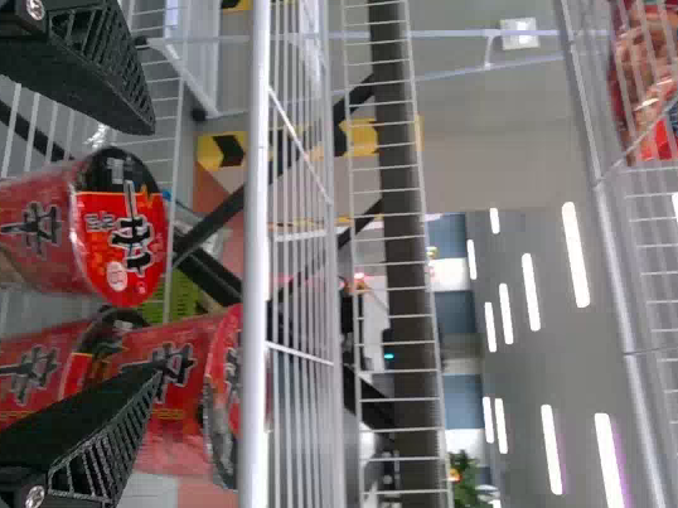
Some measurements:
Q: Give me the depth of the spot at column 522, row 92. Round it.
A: Roughly 164 centimetres
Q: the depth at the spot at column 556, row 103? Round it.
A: Roughly 161 centimetres
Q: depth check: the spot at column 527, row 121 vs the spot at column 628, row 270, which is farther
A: The spot at column 527, row 121
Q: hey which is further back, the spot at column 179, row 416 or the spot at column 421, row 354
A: The spot at column 421, row 354
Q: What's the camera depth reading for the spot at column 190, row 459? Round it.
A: Roughly 34 centimetres
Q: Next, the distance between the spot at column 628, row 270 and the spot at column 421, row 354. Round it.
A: Roughly 21 centimetres
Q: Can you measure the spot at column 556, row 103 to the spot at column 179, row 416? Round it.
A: Roughly 163 centimetres
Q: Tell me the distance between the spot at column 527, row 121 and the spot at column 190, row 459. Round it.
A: Roughly 157 centimetres
